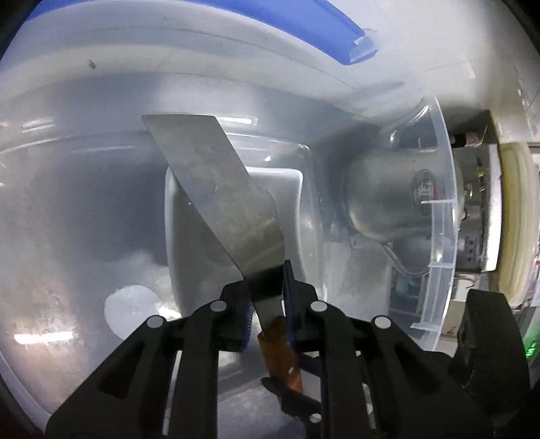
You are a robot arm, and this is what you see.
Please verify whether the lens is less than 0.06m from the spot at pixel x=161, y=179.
No.
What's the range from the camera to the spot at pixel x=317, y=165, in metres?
It's roughly 0.215m from the lens.
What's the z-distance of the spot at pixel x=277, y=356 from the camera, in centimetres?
10.9cm or so.
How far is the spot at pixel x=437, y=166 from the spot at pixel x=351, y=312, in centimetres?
About 21.2cm.
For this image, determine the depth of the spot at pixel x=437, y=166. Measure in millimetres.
Estimated at 145mm.
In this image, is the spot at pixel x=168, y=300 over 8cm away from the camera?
Yes.
